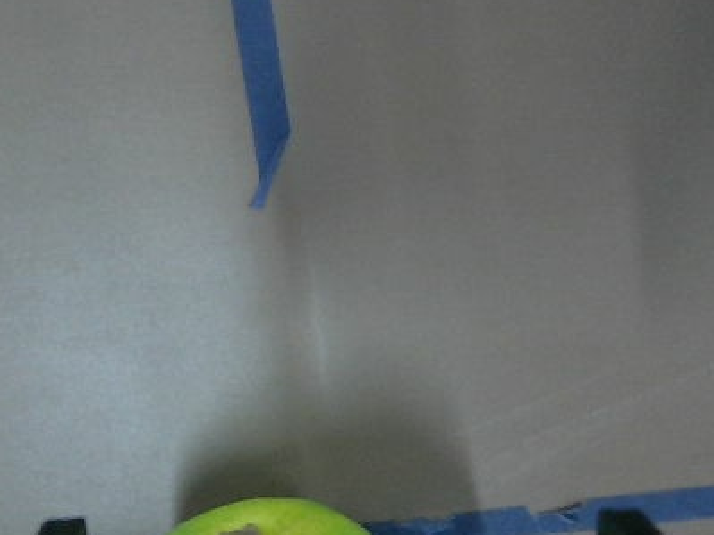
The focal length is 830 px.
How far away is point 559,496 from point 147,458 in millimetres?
115

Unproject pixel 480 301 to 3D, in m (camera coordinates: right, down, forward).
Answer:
(0.032, 0.009, 0.224)

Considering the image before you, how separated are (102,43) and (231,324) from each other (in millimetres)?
81

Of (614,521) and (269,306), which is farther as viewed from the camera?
(269,306)

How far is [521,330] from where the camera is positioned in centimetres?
22.7

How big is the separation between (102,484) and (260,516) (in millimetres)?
53

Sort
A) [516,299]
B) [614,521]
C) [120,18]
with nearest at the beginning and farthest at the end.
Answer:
1. [614,521]
2. [120,18]
3. [516,299]

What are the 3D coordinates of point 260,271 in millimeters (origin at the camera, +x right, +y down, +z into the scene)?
(-26, 1, 221)

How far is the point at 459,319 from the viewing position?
0.739 ft

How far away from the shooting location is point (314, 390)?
22.9cm

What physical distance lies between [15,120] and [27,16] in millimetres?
27

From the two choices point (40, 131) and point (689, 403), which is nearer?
point (40, 131)

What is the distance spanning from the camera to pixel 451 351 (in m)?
0.227

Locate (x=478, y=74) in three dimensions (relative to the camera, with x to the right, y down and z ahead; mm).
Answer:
(30, -48, 210)

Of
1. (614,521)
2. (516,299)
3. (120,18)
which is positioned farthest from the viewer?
(516,299)

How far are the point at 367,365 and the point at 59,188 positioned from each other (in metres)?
0.095

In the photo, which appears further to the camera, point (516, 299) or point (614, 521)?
point (516, 299)

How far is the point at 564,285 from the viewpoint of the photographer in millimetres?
224

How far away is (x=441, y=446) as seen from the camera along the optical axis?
23.4 centimetres

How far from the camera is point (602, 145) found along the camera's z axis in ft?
0.706

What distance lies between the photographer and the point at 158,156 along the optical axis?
0.697ft

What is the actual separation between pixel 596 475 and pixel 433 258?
0.249ft

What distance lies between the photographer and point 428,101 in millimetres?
211
